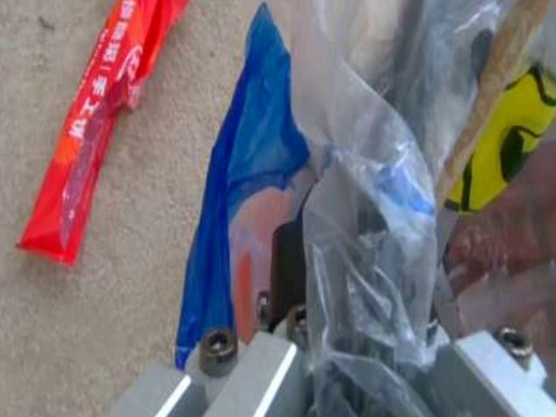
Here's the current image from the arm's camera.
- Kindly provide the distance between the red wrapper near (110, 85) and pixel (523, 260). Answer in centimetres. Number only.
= 30.6
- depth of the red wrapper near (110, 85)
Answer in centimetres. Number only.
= 34.8
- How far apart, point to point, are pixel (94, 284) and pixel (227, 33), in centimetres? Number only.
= 22.5
